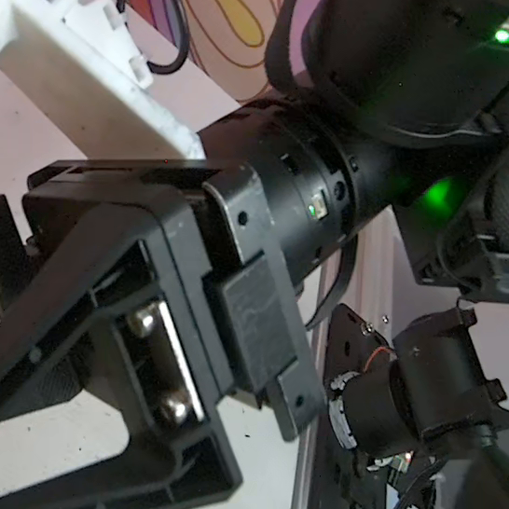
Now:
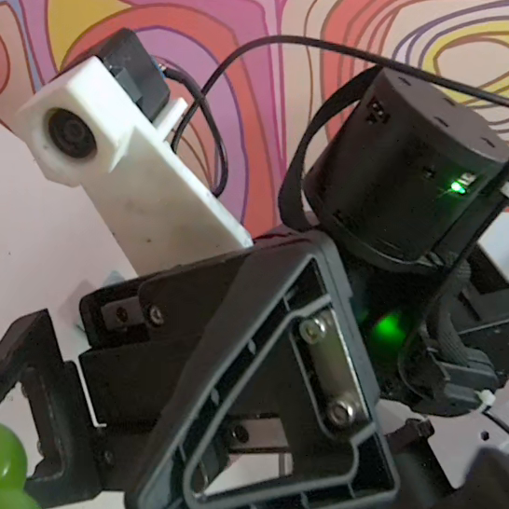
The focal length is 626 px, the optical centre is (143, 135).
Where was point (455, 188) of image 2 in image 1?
moved
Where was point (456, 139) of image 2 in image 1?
moved
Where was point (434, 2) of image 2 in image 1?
out of view
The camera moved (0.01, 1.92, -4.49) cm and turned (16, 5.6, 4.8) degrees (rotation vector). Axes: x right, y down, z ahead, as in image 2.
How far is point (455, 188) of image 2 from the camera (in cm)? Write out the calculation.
Match in image 1: it moved, so can't triangulate
Depth ≈ 23.0 cm
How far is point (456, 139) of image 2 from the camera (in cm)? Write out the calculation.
Match in image 1: it moved, so can't triangulate
Depth ≈ 22.4 cm
